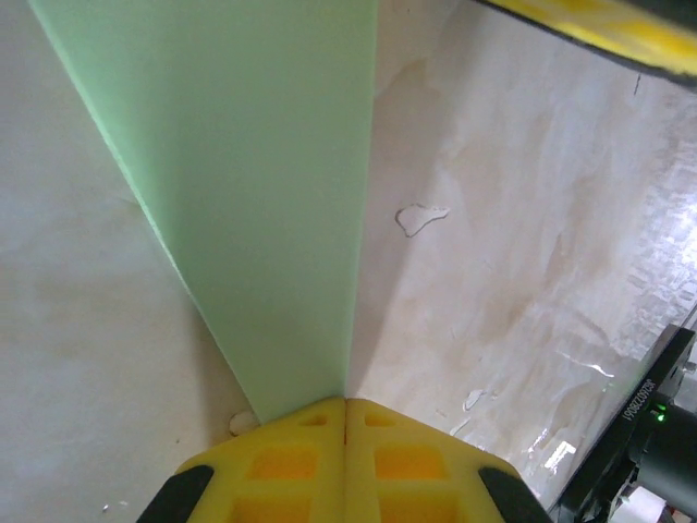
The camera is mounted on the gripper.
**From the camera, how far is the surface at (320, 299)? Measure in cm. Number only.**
7.6

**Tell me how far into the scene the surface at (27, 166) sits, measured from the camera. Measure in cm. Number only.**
4.7

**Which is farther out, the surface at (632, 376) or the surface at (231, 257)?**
surface at (632, 376)

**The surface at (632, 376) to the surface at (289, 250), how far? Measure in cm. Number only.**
30.3

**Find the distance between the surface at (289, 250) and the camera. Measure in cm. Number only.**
6.8

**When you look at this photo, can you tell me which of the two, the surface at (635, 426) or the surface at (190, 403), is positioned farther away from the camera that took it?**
surface at (635, 426)

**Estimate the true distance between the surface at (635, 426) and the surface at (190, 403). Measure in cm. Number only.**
32.7

